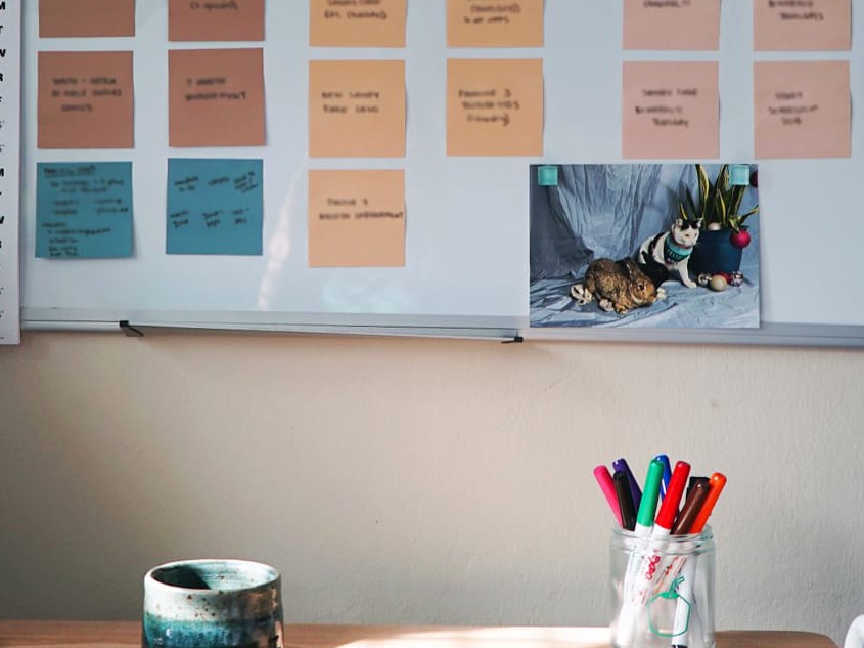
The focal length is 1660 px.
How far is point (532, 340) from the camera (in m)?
1.305
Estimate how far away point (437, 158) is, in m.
1.305
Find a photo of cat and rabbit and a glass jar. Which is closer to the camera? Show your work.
Photo of cat and rabbit: pixel (643, 246), depth ≈ 129.3 cm
Glass jar: pixel (663, 596), depth ≈ 114.7 cm
Depths: 114.7 < 129.3
Closer: glass jar
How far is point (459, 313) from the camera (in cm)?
130.3
